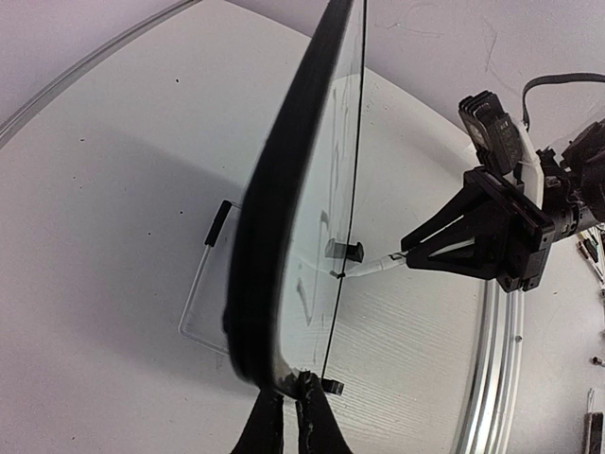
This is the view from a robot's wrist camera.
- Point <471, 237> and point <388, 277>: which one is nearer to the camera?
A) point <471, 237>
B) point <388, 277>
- A
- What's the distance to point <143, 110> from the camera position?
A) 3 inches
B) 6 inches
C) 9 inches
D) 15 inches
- D
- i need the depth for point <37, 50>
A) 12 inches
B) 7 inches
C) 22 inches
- A
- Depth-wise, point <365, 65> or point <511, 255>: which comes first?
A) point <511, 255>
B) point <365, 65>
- A
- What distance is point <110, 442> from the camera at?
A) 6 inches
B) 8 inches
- B
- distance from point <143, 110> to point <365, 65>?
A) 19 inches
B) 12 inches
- A
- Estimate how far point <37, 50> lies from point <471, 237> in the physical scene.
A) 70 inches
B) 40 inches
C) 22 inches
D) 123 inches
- C
